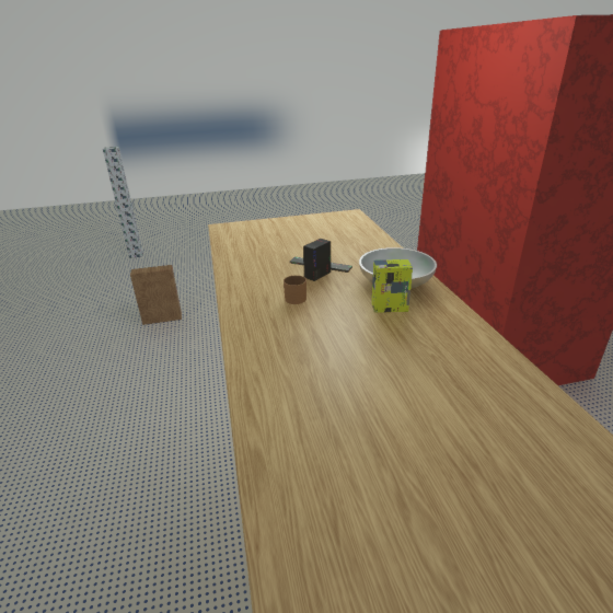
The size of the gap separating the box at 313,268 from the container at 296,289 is 6.9 cm.
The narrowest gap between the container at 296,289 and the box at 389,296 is 14.1 cm.
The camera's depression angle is 30 degrees.
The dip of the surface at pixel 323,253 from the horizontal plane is 90 degrees.
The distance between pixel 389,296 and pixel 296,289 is 19.5 cm.
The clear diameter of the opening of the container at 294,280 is 4.7 cm.
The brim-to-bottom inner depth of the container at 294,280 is 4.4 cm.
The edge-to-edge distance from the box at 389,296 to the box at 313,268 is 16.4 cm.
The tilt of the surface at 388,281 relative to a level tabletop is 90 degrees.
